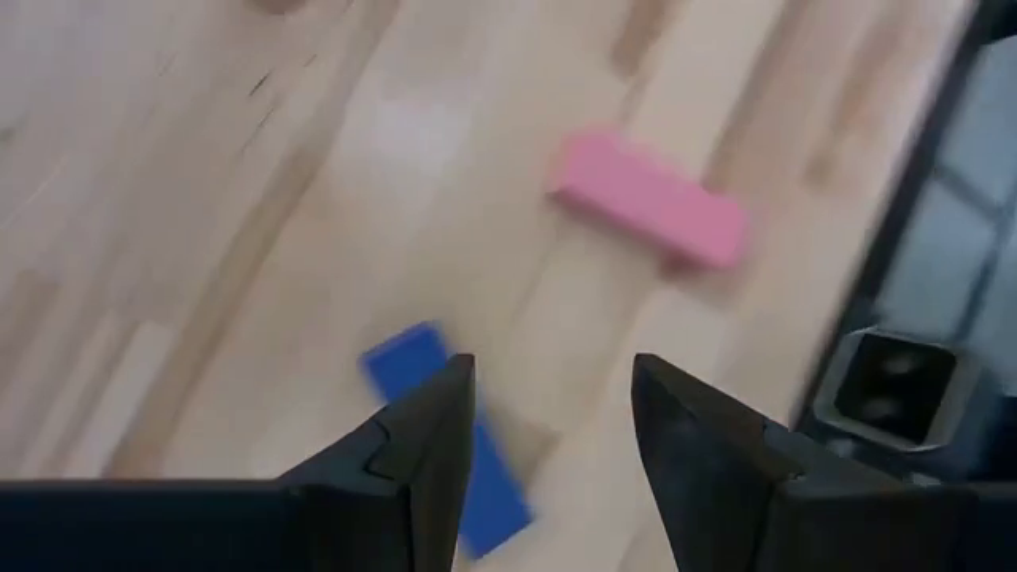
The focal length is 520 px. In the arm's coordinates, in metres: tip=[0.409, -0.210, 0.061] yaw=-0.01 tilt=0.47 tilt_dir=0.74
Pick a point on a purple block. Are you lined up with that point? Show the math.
Purple block: at (417, 364)
Spot straight below the gripper: (472, 340)
Offset right in the image ≈ -0.020 m
Offset up in the image ≈ -0.005 m
Image right, in the arm's axes = (cos(yaw), sin(yaw)) = (cos(-0.01), sin(-0.01)) = (1.000, -0.010)
Image up, in the arm's axes = (-sin(yaw), cos(yaw)) = (0.010, 1.000)
Move = offset right * image right + offset up * image up = -0.020 * (1.000, -0.010) + (-0.005) * (0.010, 1.000) = (-0.020, -0.005) m
Goal = tip + move = (0.409, -0.210) + (-0.020, -0.005) = (0.389, -0.215) m
Distance to move = sqrt((-0.020)^2 + (-0.005)^2) = 0.021 m
Lined up (within 0.02 m)? 0.021 >= 0.02, so no
